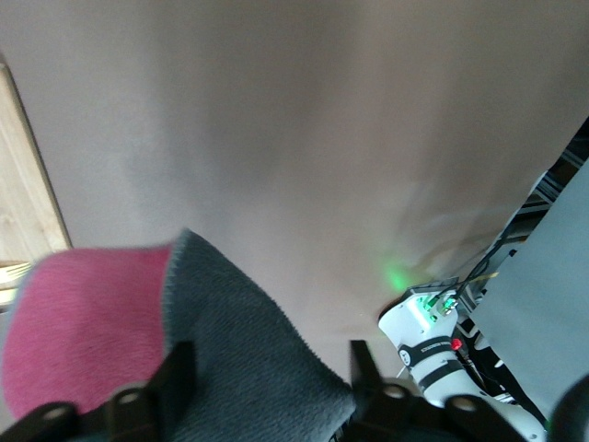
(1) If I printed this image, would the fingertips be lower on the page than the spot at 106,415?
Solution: No.
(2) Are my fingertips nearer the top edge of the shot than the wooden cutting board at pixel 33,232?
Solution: No.
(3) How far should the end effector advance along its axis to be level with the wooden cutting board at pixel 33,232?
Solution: About 0.270 meters.
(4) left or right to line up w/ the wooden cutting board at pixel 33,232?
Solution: Left, I think.
